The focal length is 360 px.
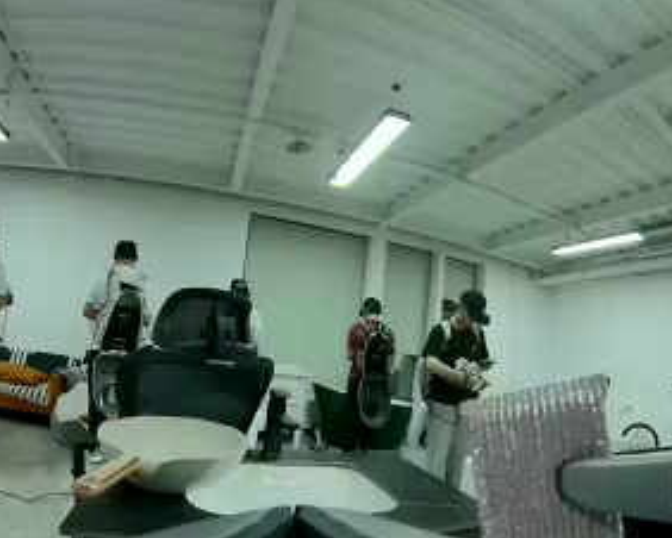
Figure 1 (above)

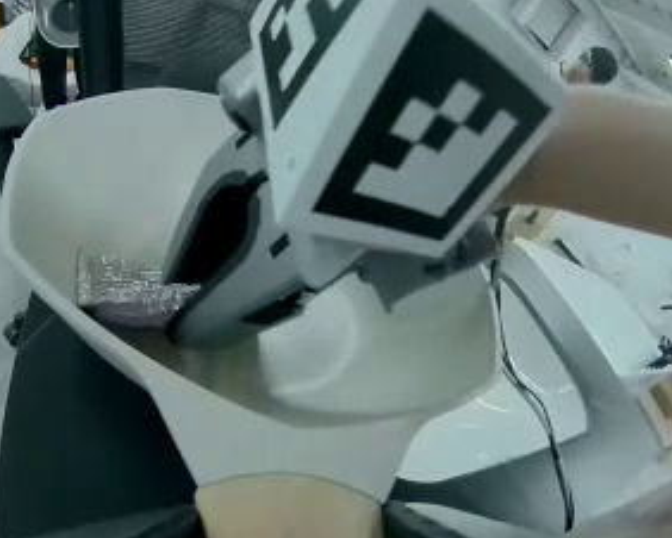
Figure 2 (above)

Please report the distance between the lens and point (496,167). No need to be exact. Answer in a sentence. Point (496,167) appears at a camera distance of 0.1 m.
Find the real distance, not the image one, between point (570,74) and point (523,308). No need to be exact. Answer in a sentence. The distance of point (570,74) from point (523,308) is about 1.8 m.
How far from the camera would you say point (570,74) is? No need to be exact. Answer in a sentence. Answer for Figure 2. The range from the camera to point (570,74) is 1.7 m.
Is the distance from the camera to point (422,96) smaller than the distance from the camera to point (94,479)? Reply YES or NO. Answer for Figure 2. YES.
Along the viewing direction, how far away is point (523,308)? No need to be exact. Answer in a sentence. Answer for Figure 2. Point (523,308) appears at a camera distance of 0.5 m.
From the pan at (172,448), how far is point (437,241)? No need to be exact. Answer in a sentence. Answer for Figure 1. distance from the pan at (172,448) to point (437,241) is roughly 4.7 m
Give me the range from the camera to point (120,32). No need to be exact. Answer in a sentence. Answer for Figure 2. Seen from the camera, point (120,32) lies at a depth of 0.3 m.
